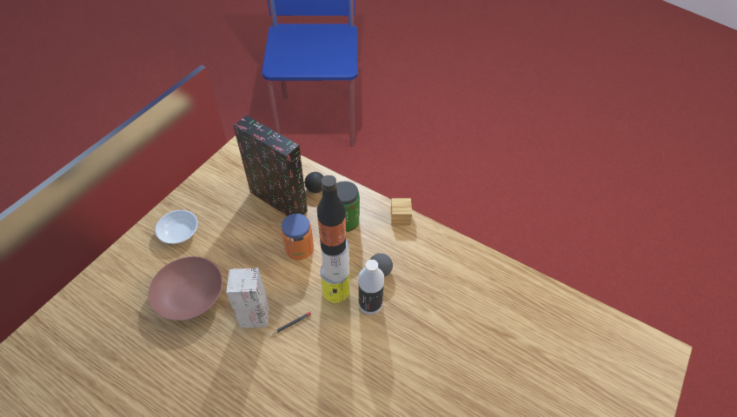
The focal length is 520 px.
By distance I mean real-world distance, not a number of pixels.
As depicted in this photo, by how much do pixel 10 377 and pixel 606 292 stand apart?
2.108 metres

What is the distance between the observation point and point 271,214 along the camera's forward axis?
1563mm

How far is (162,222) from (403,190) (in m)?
1.300

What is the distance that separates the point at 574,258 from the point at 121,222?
6.041ft

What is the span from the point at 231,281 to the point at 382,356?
1.364ft

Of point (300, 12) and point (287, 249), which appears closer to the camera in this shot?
point (287, 249)

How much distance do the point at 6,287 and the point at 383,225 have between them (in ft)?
3.411

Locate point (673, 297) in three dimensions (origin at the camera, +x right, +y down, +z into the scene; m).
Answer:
(1.292, 0.378, 2.207)

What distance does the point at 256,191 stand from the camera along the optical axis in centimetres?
157.7

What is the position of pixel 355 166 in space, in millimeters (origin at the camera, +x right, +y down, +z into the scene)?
(-68, -214, 2642)

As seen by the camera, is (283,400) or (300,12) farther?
(300,12)

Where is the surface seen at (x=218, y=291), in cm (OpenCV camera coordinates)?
(-39.4, 21.8, 136.7)

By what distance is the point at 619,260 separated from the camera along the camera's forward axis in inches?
91.28

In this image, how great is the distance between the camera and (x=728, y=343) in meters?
2.083

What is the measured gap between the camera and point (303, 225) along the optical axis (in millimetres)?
1393

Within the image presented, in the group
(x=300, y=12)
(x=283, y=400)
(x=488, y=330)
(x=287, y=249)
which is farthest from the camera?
(x=300, y=12)

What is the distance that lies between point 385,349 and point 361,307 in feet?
0.402

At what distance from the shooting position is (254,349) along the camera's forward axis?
1.302 meters

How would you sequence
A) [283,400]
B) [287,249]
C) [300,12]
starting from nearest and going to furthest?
[283,400] < [287,249] < [300,12]

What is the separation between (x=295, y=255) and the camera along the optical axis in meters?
1.442

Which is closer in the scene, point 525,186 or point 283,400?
point 283,400

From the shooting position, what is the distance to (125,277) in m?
1.423

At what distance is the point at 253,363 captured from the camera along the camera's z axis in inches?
50.39
